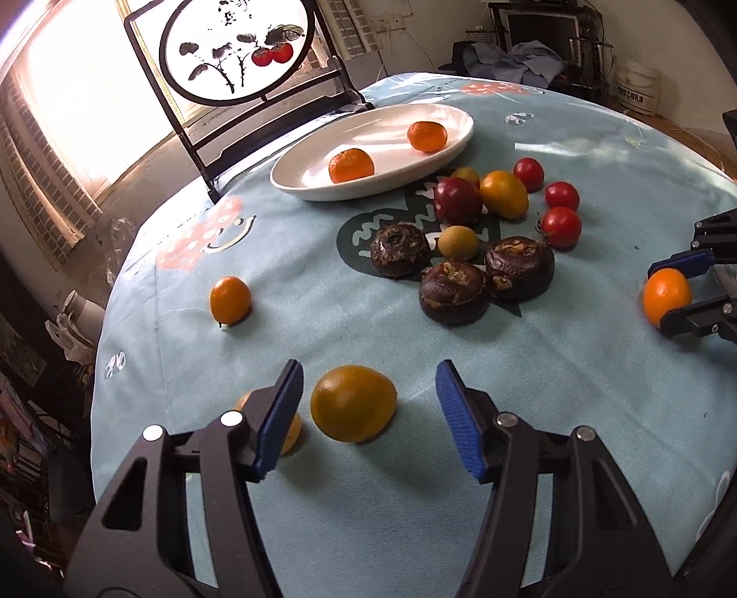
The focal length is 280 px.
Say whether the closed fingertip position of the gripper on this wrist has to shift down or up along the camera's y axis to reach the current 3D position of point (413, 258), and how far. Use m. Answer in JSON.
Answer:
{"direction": "up", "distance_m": 0.057}

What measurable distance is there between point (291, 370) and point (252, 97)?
0.538m

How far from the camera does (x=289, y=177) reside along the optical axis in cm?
33.0

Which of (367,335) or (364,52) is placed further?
(364,52)

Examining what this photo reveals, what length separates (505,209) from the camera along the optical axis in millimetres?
189

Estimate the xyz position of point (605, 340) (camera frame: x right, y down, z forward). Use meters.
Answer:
(0.137, 0.028, 0.119)

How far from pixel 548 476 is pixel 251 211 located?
390 millimetres

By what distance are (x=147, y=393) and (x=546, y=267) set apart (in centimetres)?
32.8

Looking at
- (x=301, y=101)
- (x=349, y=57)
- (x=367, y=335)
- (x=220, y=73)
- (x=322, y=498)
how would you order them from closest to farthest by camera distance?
(x=322, y=498) → (x=367, y=335) → (x=220, y=73) → (x=349, y=57) → (x=301, y=101)

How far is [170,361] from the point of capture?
0.669 ft

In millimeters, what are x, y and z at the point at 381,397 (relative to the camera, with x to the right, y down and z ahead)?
(6, 48, 124)

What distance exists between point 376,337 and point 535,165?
0.661 feet

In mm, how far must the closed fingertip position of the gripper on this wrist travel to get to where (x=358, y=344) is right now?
42

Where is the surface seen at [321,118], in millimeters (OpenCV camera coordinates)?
(-112, -410, 573)

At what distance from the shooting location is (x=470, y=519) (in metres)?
0.091

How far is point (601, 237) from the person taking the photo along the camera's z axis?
161 millimetres

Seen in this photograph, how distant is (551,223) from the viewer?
0.161 metres

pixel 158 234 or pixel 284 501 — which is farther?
pixel 158 234

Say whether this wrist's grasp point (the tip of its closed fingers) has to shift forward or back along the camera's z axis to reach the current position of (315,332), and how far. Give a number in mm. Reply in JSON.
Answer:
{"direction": "forward", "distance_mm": 56}

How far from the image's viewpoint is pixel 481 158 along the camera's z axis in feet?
0.868

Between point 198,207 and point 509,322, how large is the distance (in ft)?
1.702

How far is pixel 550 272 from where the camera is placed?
0.476ft

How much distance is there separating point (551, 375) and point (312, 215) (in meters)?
0.250

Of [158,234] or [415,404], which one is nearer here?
[415,404]

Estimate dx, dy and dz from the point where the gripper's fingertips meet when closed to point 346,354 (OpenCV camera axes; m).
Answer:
(-0.014, 0.004, 0.040)

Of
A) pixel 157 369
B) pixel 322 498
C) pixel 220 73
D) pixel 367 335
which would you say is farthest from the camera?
pixel 220 73

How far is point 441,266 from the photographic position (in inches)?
6.59
